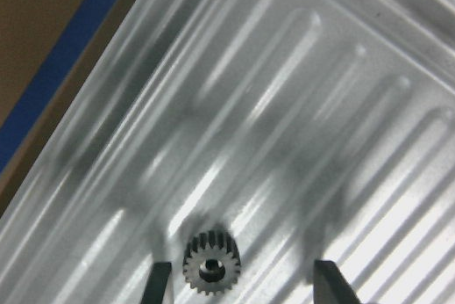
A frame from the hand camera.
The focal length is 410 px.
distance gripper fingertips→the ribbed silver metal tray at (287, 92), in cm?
It's 7.6 cm.
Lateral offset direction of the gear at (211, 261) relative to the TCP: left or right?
Left.
